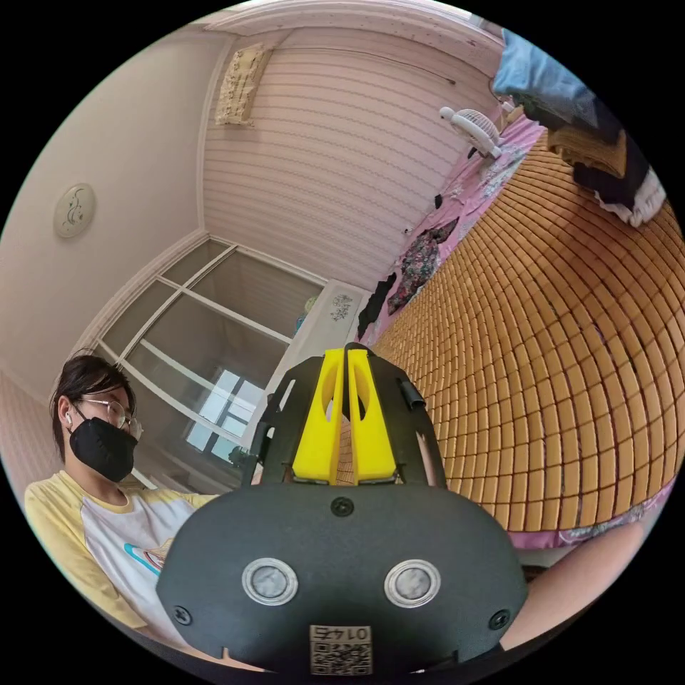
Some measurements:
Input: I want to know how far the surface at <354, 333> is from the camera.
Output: I'd estimate 171 cm.
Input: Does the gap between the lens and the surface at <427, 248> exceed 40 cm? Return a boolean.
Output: true
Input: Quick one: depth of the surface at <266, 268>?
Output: The camera is 205 cm from the surface at <266, 268>.
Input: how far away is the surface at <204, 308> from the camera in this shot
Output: Roughly 156 cm.
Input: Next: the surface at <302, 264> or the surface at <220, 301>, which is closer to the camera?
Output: That would be the surface at <220, 301>.
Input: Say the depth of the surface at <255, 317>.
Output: Its depth is about 170 cm.
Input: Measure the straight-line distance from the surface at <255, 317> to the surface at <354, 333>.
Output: Around 90 cm, point to point.
